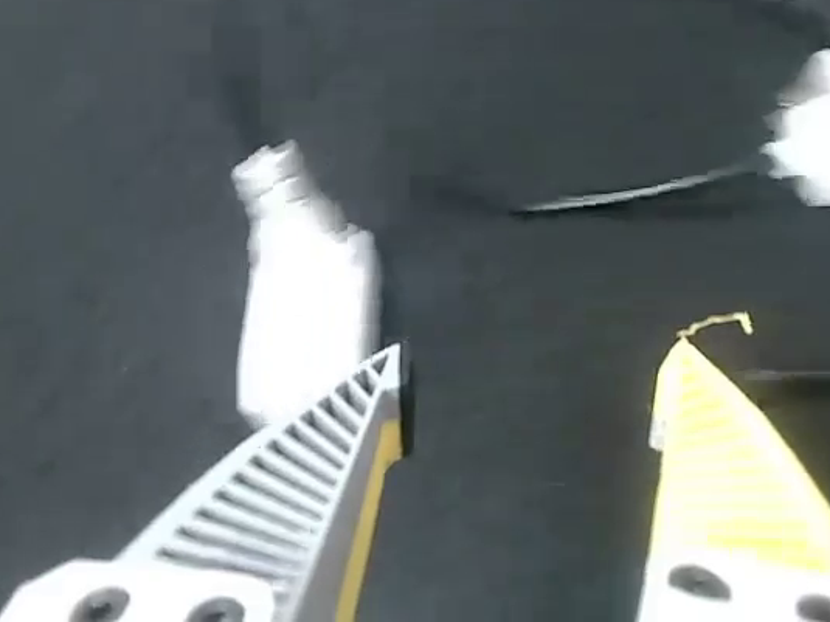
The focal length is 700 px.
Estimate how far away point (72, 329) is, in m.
0.225
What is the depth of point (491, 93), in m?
0.249
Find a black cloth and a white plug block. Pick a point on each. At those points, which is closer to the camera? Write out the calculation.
Black cloth: pixel (444, 70), depth ≈ 25.8 cm
White plug block: pixel (312, 307), depth ≈ 19.0 cm
Comparison: 19.0 < 25.8
Closer to the camera: white plug block
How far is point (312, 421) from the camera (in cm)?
10.7
